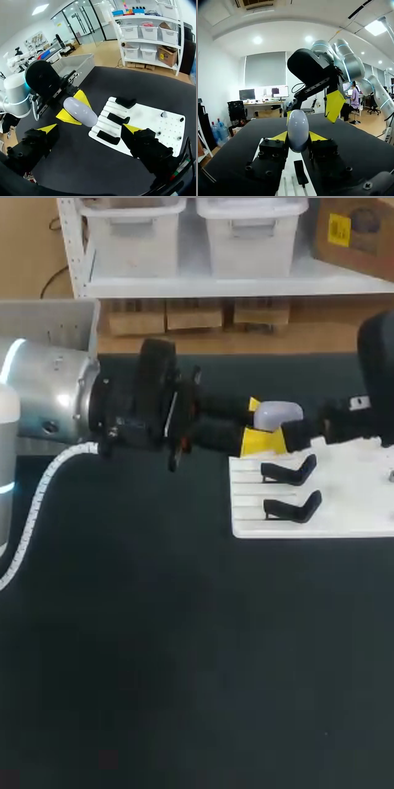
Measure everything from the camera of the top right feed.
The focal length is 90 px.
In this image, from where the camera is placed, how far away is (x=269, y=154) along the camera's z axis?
6.9 centimetres

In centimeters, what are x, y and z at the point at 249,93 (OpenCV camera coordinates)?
(-150.1, -14.3, 247.3)

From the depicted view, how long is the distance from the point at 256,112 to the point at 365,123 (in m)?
2.68

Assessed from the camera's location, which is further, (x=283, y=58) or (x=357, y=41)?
(x=283, y=58)

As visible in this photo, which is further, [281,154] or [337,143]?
[337,143]

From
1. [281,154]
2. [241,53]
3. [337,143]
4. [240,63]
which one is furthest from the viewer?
[240,63]

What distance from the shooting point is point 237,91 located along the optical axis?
253.0cm

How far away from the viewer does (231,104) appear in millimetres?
1619

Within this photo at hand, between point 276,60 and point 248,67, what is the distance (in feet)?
3.45

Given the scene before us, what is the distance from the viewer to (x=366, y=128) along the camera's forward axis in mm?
1461

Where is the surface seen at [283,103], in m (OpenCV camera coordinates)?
(-0.381, 0.175, 2.530)

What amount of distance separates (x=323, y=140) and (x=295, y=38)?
2651mm

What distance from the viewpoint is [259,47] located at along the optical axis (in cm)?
225.6

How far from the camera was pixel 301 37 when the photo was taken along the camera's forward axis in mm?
2017

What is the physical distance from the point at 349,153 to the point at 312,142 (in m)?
0.24

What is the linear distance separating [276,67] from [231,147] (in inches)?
111.84

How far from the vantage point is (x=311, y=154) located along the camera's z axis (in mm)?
73

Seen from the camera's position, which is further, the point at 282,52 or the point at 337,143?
the point at 282,52

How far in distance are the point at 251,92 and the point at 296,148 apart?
2792 mm

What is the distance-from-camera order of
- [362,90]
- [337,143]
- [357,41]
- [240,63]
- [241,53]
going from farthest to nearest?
[240,63]
[241,53]
[357,41]
[362,90]
[337,143]

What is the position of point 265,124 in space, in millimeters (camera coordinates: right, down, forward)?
(-207, 182, 546)

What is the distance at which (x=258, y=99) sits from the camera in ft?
8.37

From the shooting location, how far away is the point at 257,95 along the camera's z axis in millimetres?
2685
